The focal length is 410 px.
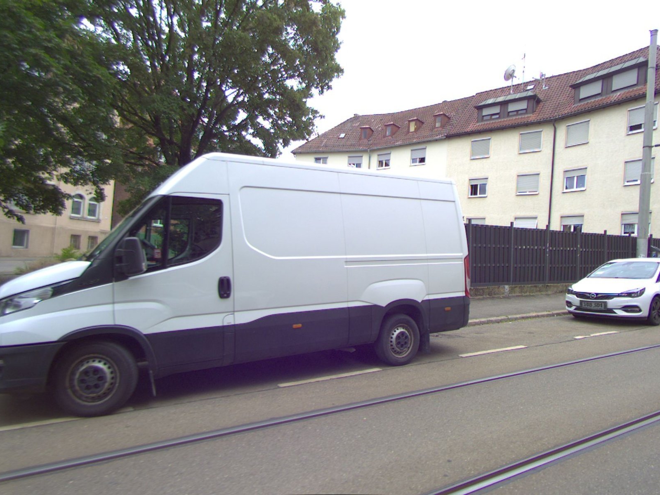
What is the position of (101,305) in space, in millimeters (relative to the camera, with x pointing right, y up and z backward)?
(-2070, -510, -3713)

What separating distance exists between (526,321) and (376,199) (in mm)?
5569

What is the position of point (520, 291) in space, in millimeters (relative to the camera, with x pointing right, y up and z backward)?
(6268, -1407, -13240)

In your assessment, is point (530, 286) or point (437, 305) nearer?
point (437, 305)

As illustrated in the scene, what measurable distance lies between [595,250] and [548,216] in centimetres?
1163

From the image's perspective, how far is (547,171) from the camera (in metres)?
26.6

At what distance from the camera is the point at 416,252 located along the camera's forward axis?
18.5 ft

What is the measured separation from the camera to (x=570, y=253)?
14706 millimetres

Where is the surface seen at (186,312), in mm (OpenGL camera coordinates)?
(-1434, -622, -4064)

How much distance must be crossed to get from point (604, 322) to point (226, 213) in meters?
8.64

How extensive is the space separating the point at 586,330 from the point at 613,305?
137cm

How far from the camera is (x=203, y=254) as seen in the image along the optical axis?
4.20 m

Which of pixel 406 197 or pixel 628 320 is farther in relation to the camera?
pixel 628 320

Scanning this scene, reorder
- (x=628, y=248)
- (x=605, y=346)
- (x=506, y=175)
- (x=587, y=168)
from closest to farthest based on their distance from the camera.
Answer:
(x=605, y=346) → (x=628, y=248) → (x=587, y=168) → (x=506, y=175)

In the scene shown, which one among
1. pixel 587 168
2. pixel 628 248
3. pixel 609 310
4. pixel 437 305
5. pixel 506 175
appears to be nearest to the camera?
pixel 437 305

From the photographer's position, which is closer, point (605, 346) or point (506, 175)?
point (605, 346)

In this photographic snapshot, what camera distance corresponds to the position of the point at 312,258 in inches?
190

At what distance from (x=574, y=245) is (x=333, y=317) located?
43.9 ft

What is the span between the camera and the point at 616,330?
7.75 meters

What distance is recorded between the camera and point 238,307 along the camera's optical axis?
4356 millimetres

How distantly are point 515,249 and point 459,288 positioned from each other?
8.28m

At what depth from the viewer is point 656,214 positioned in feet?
69.3

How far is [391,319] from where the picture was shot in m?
5.38
